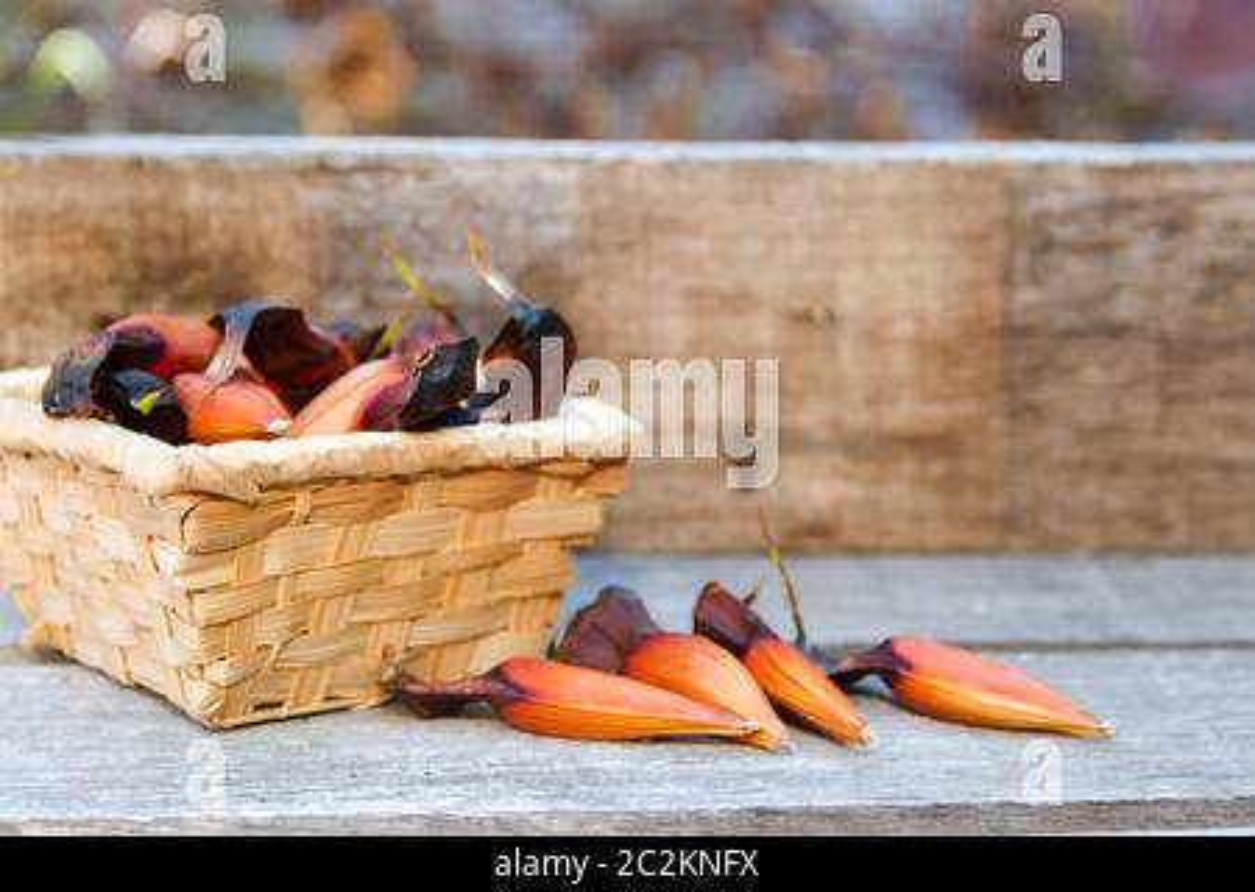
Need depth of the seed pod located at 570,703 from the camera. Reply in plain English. Relative to the camera, the seed pod located at 570,703 sits at a depth of 0.54 m.
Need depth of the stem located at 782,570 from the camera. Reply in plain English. Relative to the camera, the stem located at 782,570 sits at a depth of 0.57 m.
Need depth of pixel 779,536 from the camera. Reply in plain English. Relative to the camera, pixel 779,536 sits at a depth of 0.72 m.
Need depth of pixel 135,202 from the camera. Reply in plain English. Relative to the camera, pixel 135,202 sits at a depth of 0.69 m.
